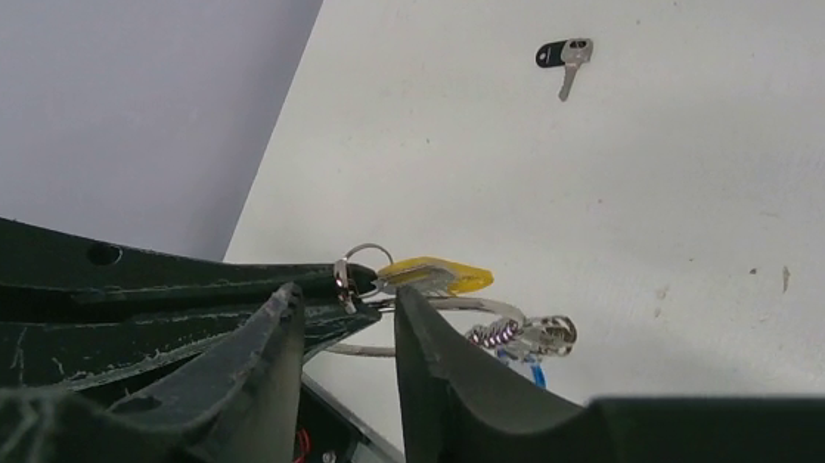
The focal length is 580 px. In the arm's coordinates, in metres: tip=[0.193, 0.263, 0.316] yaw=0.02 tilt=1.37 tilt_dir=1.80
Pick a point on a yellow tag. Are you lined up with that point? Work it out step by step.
Yellow tag: pixel (433, 274)
Spot straight below the gripper: (709, 399)
Offset right in the picture: about 0.003 m
Offset up in the picture: about 0.013 m
Picture right, in the arm's axes = (cos(yaw), sin(yaw)) = (cos(0.02), sin(0.02)) = (1.000, 0.020)
Picture up, in the arm's axes = (-sin(yaw), cos(yaw)) = (-0.020, 1.000)
Move = offset right * picture right + offset up * picture up = 0.003 * (1.000, 0.020) + 0.013 * (-0.020, 1.000) = (0.003, 0.013) m
Target = tip + move = (0.193, 0.263) + (0.003, 0.013) = (0.196, 0.276) m
Length of the move = sqrt(0.003^2 + 0.013^2) = 0.013 m
Lined up (within 0.02 m)? 0.013 < 0.02, so yes
